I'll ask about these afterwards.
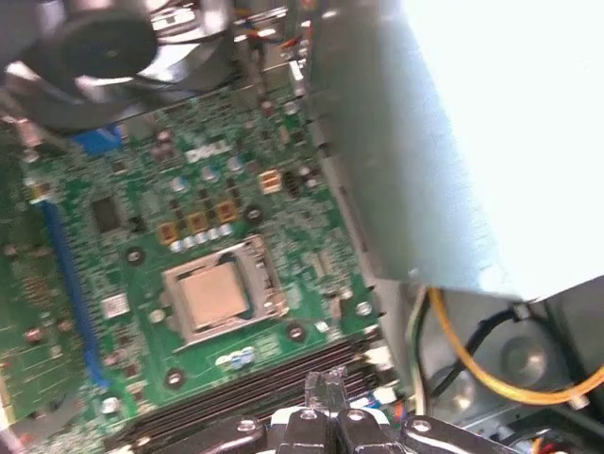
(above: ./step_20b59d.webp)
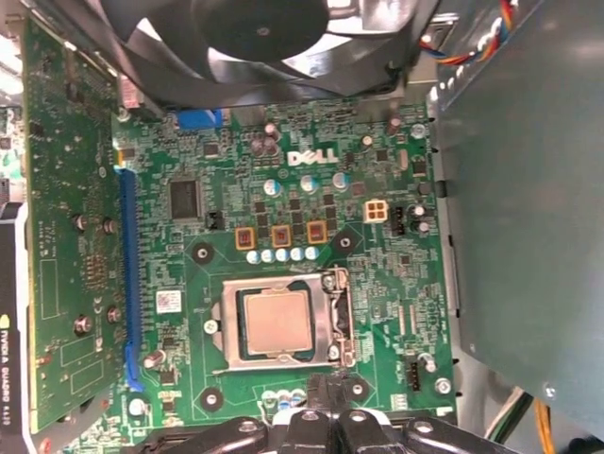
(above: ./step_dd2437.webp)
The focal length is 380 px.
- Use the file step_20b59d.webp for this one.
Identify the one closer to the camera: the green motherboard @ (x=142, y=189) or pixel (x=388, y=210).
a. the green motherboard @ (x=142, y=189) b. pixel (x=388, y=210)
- b. pixel (x=388, y=210)
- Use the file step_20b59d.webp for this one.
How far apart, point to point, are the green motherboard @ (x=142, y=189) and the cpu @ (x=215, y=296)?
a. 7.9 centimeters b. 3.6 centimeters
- a. 7.9 centimeters
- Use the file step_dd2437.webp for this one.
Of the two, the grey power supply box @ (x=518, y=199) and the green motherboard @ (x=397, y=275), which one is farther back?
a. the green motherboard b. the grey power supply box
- a. the green motherboard
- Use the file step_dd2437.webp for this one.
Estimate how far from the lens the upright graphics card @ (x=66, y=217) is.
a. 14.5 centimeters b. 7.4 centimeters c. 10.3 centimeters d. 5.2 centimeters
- a. 14.5 centimeters
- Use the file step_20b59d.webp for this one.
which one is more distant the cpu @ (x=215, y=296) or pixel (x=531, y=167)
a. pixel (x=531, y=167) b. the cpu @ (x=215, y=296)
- b. the cpu @ (x=215, y=296)
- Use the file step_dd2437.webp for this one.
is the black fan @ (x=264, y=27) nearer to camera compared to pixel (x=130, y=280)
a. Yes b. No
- a. Yes
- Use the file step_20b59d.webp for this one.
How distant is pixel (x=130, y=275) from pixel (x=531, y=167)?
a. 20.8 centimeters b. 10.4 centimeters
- a. 20.8 centimeters
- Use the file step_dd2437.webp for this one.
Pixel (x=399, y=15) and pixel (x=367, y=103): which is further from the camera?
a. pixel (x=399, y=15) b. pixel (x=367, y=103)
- b. pixel (x=367, y=103)
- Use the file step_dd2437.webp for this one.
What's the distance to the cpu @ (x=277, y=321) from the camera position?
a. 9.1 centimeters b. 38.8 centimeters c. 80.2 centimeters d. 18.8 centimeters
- d. 18.8 centimeters
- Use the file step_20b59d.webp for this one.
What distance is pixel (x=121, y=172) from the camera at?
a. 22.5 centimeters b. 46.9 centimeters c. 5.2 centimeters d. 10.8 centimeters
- a. 22.5 centimeters
